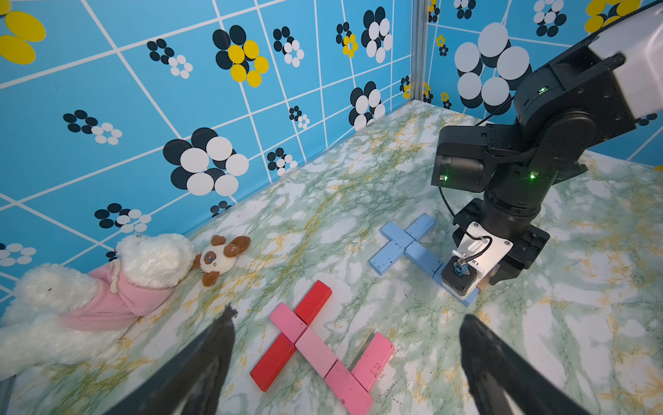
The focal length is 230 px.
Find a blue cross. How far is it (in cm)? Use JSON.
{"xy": [404, 239], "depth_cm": 43.4}
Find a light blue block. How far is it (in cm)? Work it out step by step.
Position in the image: (390, 254)
Endpoints: (374, 269), (399, 245)
Span in the image = √((399 − 374)² + (269 − 245)²) = 35 px
Physical span ≈ 6.4 cm
Distance from the camera = focal length × physical span ÷ span in the image = 230 × 6.4 ÷ 35 = 42.1 cm
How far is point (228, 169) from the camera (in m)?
0.590
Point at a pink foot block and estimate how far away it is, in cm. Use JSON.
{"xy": [367, 370], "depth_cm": 30.6}
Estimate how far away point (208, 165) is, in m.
0.554
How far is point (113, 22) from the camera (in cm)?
36.9
